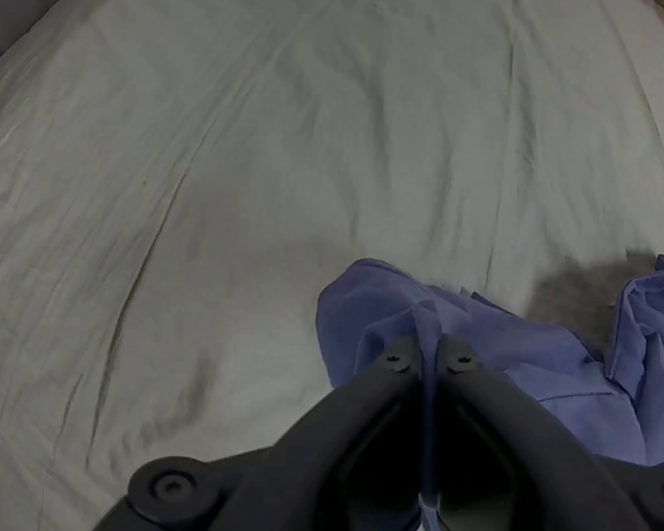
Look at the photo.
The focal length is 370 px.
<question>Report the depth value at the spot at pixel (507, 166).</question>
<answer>11.6 inches</answer>
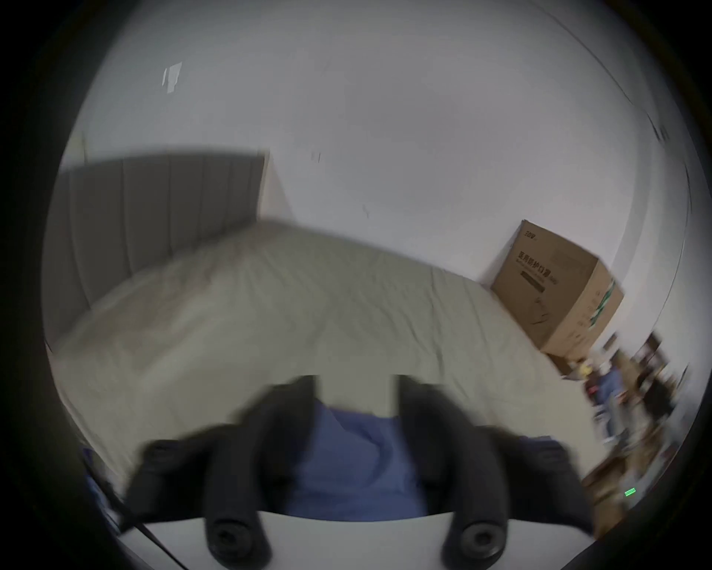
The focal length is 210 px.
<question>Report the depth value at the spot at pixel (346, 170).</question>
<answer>37.2 inches</answer>
